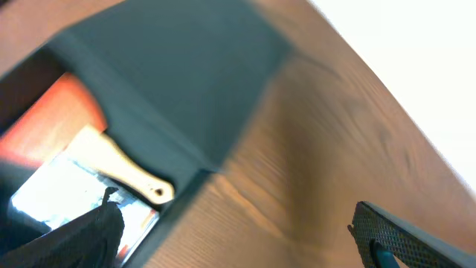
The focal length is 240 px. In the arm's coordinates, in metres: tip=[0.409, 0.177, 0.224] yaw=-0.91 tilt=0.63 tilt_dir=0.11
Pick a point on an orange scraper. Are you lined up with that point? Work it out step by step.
Orange scraper: pixel (62, 125)
Going straight down, the gripper lands at: (171, 176)
Error right in the image: about -0.125 m
Error up in the image: about 0.059 m
Image right, in the arm's axes = (cos(yaw), sin(yaw)) = (cos(-0.91), sin(-0.91)) = (0.614, -0.790)
Image up, in the arm's axes = (-sin(yaw), cos(yaw)) = (0.790, 0.614)
Move = error right * image right + error up * image up = -0.125 * (0.614, -0.790) + 0.059 * (0.790, 0.614) = (-0.030, 0.135) m
Goal = tip + move = (0.409, 0.177) + (-0.030, 0.135) = (0.379, 0.312) m
Distance to move = sqrt((-0.030)^2 + 0.135^2) = 0.138 m
Lined up (within 0.02 m)? 0.138 >= 0.02, so no
